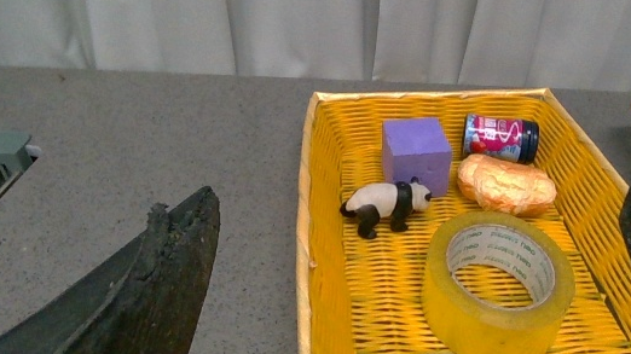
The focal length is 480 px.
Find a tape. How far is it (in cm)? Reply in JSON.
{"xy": [496, 336], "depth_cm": 33.1}
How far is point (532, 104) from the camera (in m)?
0.58
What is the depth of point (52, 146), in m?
0.55
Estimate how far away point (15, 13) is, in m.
0.66
